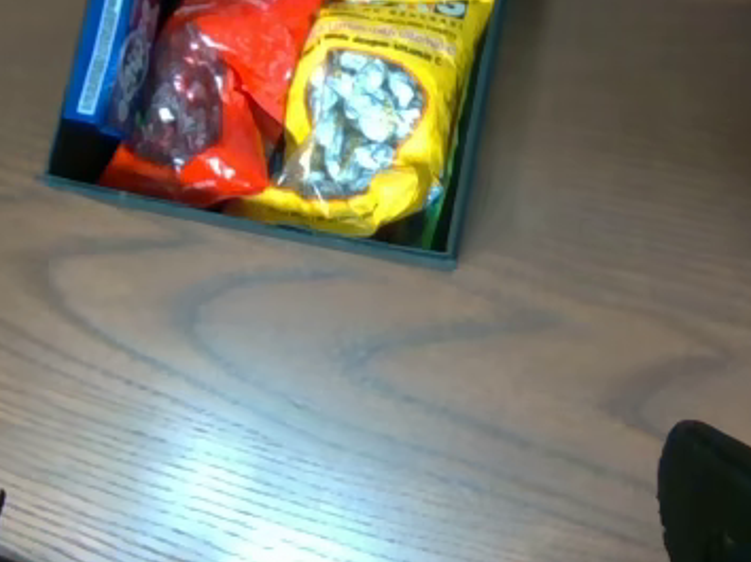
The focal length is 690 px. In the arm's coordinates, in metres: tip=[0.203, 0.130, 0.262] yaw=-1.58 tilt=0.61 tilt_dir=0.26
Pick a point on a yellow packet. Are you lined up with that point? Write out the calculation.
Yellow packet: at (389, 56)
Spot straight below the gripper: (410, 373)
Offset right in the picture ≈ -0.004 m
Offset up in the picture ≈ 0.148 m
Picture right, in the arm's axes = (cos(yaw), sin(yaw)) = (cos(-1.58), sin(-1.58)) = (-0.009, -1.000)
Picture up, in the arm's axes = (-sin(yaw), cos(yaw)) = (1.000, -0.009)
Move = offset right × picture right + offset up × picture up = -0.004 × (-0.009, -1.000) + 0.148 × (1.000, -0.009) = (0.148, 0.003) m
Goal = tip + move = (0.203, 0.130) + (0.148, 0.003) = (0.351, 0.133) m
Length of the move = √(0.148² + 0.003²) = 0.148 m
Lined up (within 0.02 m)? 0.148 ≥ 0.02, so no
